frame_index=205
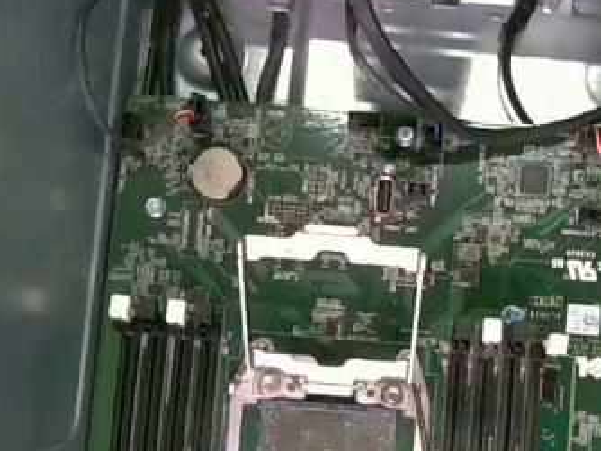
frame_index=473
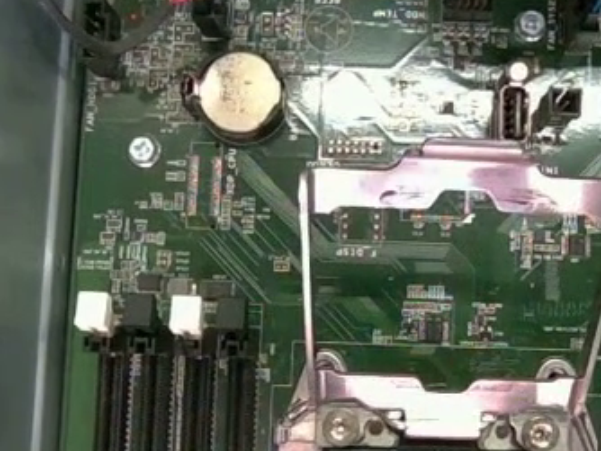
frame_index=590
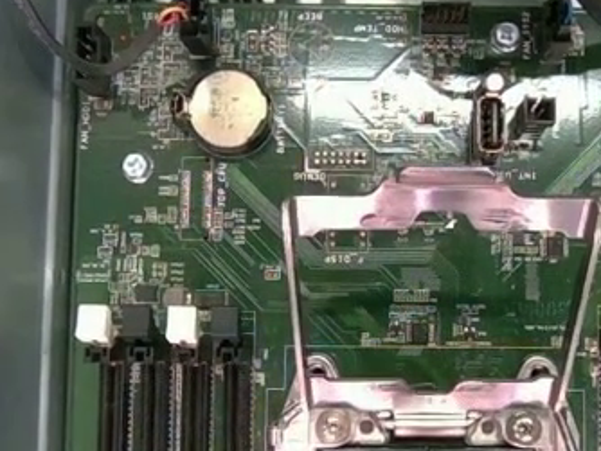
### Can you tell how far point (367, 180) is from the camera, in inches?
7.2

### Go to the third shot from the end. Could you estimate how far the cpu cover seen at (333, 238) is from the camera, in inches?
10.9

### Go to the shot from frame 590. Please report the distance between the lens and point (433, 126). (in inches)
7.2

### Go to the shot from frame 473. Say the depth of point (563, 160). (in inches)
6.7

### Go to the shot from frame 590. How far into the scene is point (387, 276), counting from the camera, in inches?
7.1

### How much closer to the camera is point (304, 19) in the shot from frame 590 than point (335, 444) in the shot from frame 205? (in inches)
2.8

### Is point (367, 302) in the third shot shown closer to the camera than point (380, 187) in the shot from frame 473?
no

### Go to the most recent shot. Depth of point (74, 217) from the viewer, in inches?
7.5

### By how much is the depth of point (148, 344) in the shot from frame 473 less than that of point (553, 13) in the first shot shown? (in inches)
5.2

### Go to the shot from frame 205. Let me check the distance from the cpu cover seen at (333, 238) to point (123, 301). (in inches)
3.2

